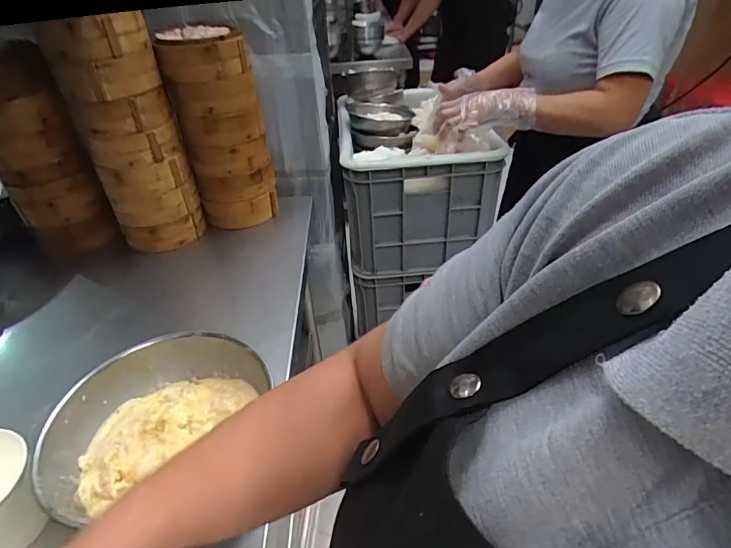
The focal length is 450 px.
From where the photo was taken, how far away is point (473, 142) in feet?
3.22

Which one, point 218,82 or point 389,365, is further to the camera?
point 218,82

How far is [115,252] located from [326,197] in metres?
0.44

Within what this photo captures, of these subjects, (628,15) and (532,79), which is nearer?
(628,15)

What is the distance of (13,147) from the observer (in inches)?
27.15

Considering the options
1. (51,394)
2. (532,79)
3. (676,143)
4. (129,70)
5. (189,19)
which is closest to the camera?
(676,143)

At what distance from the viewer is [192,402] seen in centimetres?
51.3

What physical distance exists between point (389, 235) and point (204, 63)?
570mm

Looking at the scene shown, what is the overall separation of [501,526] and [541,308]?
0.271 feet

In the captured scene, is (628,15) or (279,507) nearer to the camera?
(279,507)

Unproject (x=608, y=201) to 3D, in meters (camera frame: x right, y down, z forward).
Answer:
(0.096, -0.029, 0.176)

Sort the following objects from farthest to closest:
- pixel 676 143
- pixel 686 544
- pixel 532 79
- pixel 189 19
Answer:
pixel 532 79 → pixel 189 19 → pixel 676 143 → pixel 686 544

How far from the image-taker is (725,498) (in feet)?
0.39

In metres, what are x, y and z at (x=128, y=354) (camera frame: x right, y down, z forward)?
(-0.273, 0.093, 0.516)

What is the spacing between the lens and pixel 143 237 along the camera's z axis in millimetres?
812

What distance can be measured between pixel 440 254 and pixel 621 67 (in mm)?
543

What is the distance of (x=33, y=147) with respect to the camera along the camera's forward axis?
2.298 ft

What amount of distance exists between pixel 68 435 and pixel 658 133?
21.82 inches

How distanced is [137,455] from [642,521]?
460 mm

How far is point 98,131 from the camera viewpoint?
0.68m

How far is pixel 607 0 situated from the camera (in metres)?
0.83

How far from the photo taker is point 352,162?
982mm

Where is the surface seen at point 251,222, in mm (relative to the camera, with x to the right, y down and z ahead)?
(-225, -103, 887)
